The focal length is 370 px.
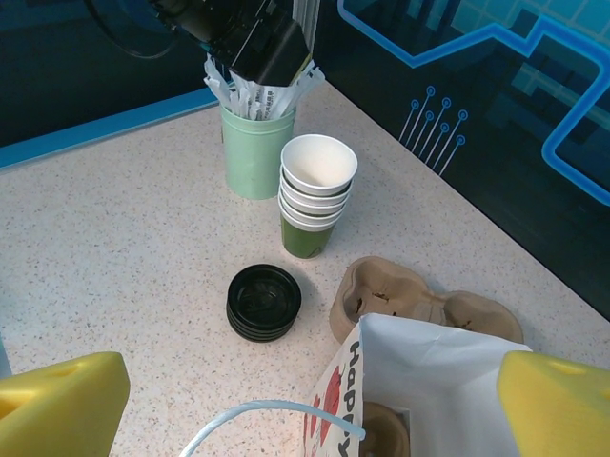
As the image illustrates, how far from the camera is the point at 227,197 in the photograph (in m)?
0.611

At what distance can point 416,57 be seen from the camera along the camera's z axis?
0.642 metres

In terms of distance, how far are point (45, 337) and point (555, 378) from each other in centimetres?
53.3

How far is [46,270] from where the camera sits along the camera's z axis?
49.8 centimetres

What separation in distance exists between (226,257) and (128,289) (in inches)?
5.39

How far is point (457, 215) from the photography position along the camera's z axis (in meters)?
0.649

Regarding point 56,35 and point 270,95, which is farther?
point 56,35

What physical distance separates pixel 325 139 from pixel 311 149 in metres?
0.021

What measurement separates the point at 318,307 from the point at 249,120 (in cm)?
26.8

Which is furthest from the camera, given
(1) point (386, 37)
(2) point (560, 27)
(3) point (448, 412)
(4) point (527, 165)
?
(1) point (386, 37)

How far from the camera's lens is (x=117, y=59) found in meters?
0.644

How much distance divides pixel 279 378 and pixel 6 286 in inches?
14.72

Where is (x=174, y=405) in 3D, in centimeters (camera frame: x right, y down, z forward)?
(-15.0, 19.7, 42.3)

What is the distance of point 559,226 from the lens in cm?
56.0

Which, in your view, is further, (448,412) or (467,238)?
(467,238)

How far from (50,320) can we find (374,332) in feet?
1.405

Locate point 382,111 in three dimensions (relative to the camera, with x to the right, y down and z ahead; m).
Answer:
(0.154, -0.244, 0.752)

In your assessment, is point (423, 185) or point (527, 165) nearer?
point (527, 165)

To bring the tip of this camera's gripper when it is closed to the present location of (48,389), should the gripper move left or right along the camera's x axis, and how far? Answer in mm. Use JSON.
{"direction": "left", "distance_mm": 51}

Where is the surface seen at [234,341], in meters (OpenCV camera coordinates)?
(-0.091, 0.139, 0.475)

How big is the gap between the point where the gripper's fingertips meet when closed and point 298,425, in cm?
38.3

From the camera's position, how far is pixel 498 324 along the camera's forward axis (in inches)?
17.32

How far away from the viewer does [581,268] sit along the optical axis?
1.834 feet

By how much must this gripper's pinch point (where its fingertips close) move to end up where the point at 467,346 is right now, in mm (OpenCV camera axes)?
(104, 40, 150)

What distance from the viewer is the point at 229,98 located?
1.607ft

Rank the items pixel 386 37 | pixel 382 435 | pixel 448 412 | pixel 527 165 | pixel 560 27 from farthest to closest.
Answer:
pixel 386 37 → pixel 527 165 → pixel 560 27 → pixel 382 435 → pixel 448 412

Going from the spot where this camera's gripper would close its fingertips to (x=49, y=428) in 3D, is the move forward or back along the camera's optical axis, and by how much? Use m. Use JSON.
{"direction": "back", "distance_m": 0.026}
